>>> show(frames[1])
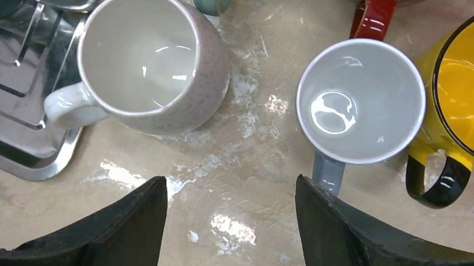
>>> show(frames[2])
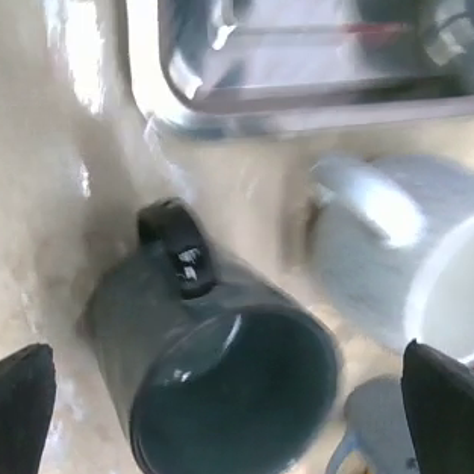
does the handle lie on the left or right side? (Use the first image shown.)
Left.
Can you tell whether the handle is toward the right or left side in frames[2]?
Right.
